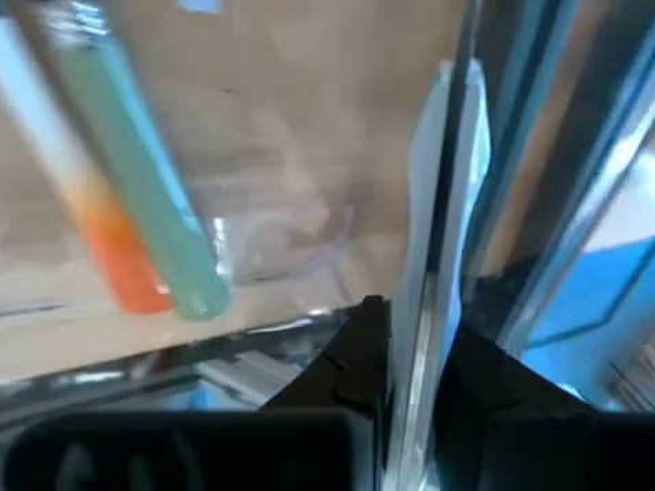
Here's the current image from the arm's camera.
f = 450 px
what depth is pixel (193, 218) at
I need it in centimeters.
about 15.0 cm
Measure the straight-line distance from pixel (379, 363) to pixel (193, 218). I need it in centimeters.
about 9.8 cm
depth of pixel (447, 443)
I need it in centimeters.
about 7.6 cm
